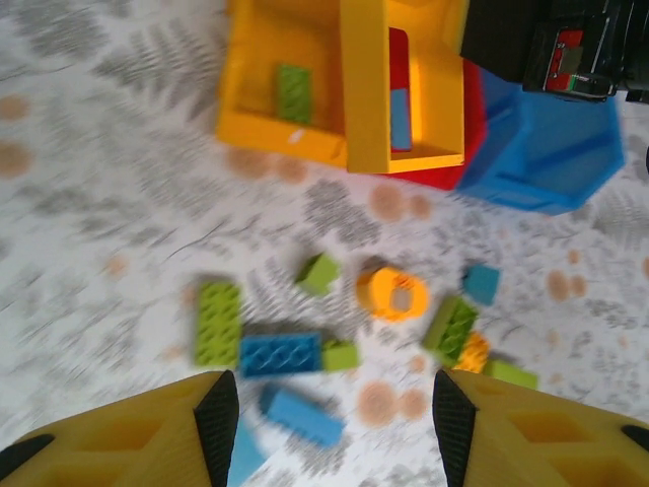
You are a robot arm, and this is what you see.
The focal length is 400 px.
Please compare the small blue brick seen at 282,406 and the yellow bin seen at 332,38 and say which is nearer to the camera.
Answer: small blue brick
